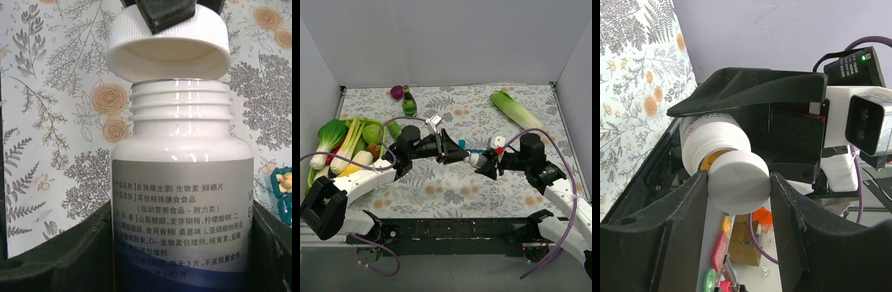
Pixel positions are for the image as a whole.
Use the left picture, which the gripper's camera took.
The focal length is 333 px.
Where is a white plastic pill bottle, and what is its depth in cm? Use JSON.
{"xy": [182, 234], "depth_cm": 9.6}
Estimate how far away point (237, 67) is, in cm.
40.2
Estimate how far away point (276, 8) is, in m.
0.446
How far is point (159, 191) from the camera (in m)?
0.096
